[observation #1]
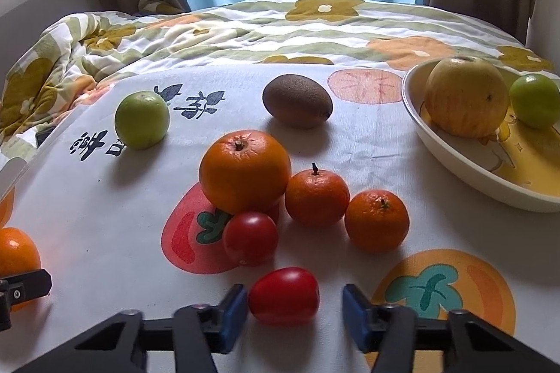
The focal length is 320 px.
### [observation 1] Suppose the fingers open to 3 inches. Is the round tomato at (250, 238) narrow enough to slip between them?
yes

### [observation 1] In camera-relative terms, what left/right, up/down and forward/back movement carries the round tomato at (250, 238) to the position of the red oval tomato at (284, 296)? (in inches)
0.7 inches right / 0.8 inches down / 1.6 inches back

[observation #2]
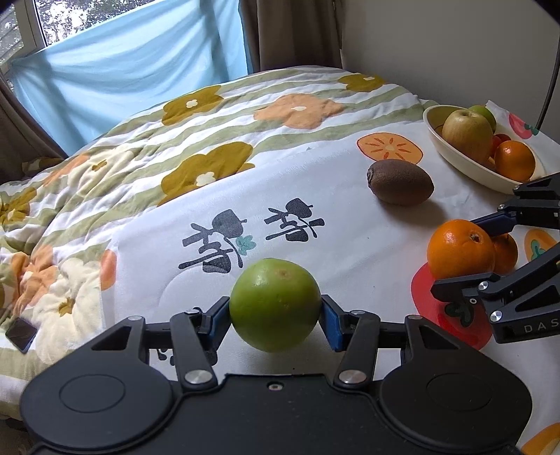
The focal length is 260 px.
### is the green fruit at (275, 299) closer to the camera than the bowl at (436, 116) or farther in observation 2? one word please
closer

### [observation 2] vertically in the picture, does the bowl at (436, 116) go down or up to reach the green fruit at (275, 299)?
down

